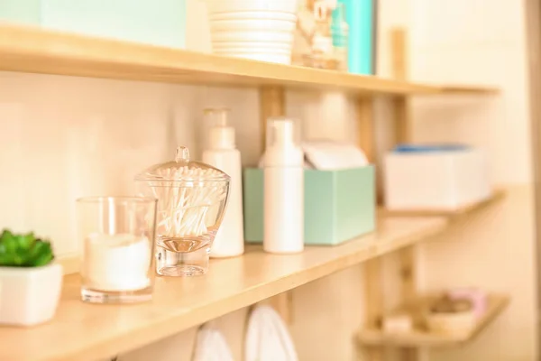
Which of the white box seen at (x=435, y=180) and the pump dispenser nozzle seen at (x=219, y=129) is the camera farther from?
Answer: white box
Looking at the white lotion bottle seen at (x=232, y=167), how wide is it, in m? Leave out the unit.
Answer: 0.05
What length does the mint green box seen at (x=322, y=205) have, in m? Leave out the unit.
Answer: 0.17
